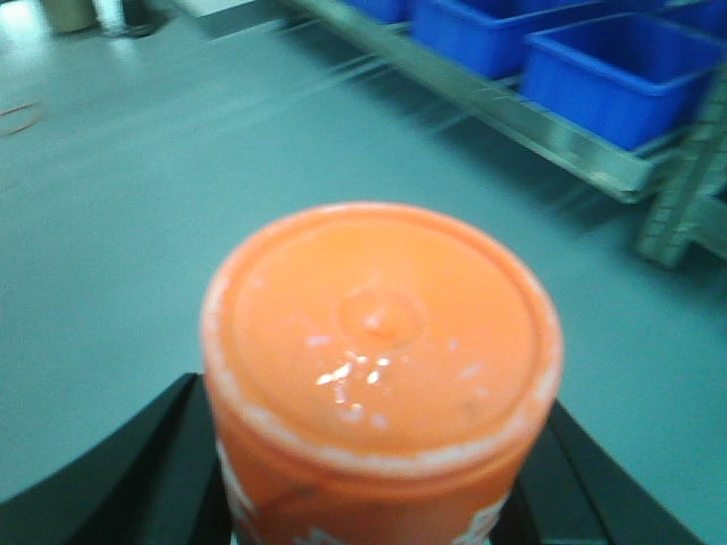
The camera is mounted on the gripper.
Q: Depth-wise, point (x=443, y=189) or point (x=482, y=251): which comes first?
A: point (x=482, y=251)
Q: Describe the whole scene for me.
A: A glossy orange, roughly cylindrical object with a rounded top fills the lower middle of the view, with dark gripper parts on either side of it. Behind it is a plain grey-green floor. Blue bins sit on a metal rack at the upper right.
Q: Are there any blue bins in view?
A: Yes, there are blue bins on the rack at the upper right.
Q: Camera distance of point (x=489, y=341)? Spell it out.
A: eight centimetres
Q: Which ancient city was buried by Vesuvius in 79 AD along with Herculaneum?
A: Pompeii
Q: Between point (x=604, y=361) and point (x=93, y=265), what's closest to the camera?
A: point (x=604, y=361)
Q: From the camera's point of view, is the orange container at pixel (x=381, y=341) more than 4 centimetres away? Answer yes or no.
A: yes
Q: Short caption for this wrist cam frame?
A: Close-up of a held item
